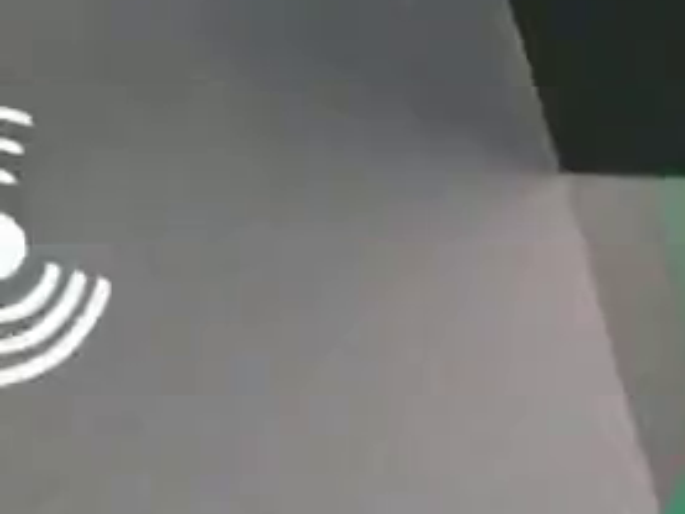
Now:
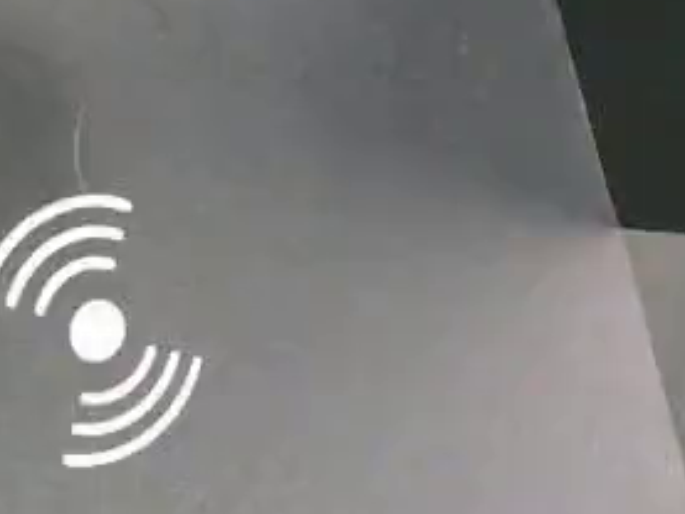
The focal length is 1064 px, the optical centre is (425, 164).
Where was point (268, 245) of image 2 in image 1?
[180, 169]
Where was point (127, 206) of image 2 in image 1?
[29, 121]
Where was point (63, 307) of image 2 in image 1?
out of view
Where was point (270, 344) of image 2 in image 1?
[183, 271]
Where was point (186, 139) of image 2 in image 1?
[89, 55]
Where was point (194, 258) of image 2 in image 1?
[98, 177]
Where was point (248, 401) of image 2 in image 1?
[159, 328]
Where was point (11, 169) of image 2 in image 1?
out of view
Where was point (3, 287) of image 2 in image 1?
out of view
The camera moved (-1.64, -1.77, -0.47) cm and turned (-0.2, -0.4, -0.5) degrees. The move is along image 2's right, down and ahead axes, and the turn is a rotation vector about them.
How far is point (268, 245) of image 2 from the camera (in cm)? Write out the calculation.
Same point in image 1: (180, 169)
Lens distortion: small
Corrected for the turn = (180, 169) rotated by (0.2, 0.4, 0.5) degrees = (188, 163)
Disparity in y = 163 - 245 = -82 px
Pixels from centre = 163 - 164 = -1 px
Depth = (focal length * move down - pixels from centre * move ahead) / disparity = (1064 * (-1.77) - (-1) * (-0.47)) / (-82) = (-1883.28 - 0.47) / (-82) = -1883.75 / (-82) = 23.0 cm
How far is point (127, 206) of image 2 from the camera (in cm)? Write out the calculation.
Same point in image 1: (29, 121)
Lens distortion: small
Corrected for the turn = (29, 121) rotated by (0.2, 0.4, 0.5) degrees = (38, 114)
Disparity in y = 114 - 206 = -92 px
Pixels from centre = 114 - 164 = -50 px
Depth = (focal length * move down - pixels from centre * move ahead) / disparity = (1064 * (-1.77) - (-50) * (-0.47)) / (-92) = (-1883.28 - 23.5) / (-92) = -1906.78 / (-92) = 20.7 cm
